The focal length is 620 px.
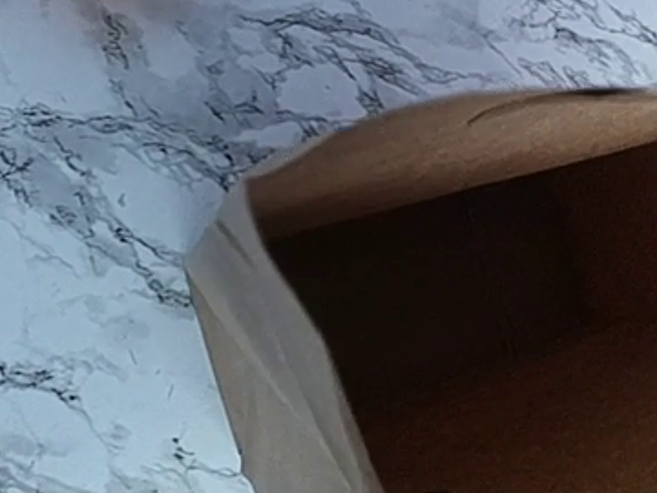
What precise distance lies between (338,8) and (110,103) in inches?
6.51

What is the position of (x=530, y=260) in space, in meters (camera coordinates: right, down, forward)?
(0.127, 0.010, 0.376)

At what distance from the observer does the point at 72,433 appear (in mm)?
331

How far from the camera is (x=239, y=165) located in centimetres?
37.1

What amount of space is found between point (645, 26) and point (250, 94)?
35.4cm

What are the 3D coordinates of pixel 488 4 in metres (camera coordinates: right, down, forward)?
(0.122, -0.180, 0.428)

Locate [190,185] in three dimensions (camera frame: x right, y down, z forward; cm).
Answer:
(-8.3, -3.6, 36.3)

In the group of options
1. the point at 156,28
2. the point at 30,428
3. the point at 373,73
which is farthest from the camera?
the point at 373,73

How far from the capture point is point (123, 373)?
0.342 metres

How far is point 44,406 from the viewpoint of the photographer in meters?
0.329

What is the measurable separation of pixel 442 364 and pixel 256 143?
6.88 inches

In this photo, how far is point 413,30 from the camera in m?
0.410

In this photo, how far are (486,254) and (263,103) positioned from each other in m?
0.169

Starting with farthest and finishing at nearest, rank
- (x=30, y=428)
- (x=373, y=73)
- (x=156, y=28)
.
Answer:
(x=373, y=73)
(x=156, y=28)
(x=30, y=428)

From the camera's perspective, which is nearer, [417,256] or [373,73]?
[417,256]

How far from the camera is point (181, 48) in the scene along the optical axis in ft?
1.210

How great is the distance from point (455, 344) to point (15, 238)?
26.9 cm

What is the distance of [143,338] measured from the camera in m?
0.347

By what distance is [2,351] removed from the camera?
12.83 inches

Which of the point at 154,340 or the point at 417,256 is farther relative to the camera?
the point at 417,256

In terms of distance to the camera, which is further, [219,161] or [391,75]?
[391,75]

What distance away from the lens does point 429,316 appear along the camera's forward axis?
36.5cm

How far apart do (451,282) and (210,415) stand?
165 millimetres
